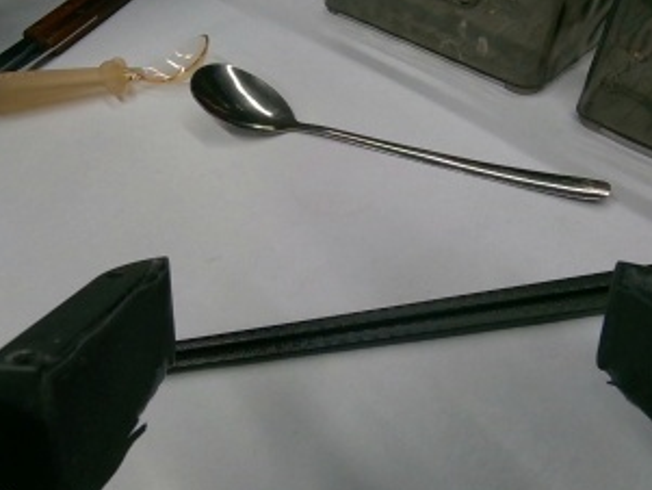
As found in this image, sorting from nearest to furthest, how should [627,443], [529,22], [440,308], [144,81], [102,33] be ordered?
1. [627,443]
2. [440,308]
3. [529,22]
4. [144,81]
5. [102,33]

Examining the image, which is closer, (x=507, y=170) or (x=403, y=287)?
(x=403, y=287)

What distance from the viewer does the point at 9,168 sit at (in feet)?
0.729

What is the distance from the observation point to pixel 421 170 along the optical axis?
0.621 feet

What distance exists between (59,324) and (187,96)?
198 millimetres

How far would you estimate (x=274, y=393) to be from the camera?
0.139 m

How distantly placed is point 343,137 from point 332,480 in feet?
0.448

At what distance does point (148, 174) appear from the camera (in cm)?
20.7

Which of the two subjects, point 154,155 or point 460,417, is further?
point 154,155

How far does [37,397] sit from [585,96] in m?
0.210

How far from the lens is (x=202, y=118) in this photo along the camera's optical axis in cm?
22.9

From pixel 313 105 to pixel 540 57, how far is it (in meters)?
0.103

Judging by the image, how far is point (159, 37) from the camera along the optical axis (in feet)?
0.944

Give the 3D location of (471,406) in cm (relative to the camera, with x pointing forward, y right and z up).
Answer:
(13.0, 4.0, -4.5)

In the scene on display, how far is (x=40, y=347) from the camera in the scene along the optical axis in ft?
0.204

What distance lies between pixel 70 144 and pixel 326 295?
15.6cm

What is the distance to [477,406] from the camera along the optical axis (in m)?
0.129

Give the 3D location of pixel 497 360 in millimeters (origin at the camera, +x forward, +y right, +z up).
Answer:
(136, 50, -34)

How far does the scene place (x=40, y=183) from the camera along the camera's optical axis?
0.695 feet

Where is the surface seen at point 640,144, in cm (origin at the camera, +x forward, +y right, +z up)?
(18.2, 12.5, 4.0)

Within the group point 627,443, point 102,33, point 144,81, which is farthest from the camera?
point 102,33

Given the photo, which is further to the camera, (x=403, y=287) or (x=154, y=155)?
(x=154, y=155)
